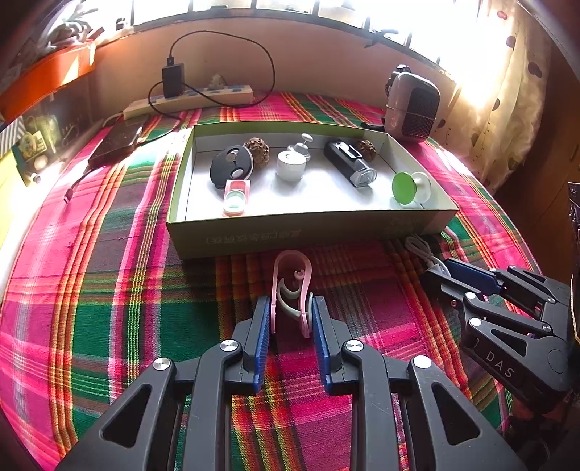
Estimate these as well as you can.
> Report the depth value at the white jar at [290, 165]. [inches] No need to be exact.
I'd estimate 7 inches.
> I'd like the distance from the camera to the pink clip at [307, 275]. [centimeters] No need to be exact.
I'd estimate 12 centimeters.
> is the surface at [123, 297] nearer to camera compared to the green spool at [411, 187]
Yes
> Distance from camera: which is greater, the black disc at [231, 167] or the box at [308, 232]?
That's the black disc.
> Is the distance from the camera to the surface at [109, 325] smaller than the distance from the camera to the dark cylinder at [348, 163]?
Yes
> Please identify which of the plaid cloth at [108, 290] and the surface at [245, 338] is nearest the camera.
the surface at [245, 338]
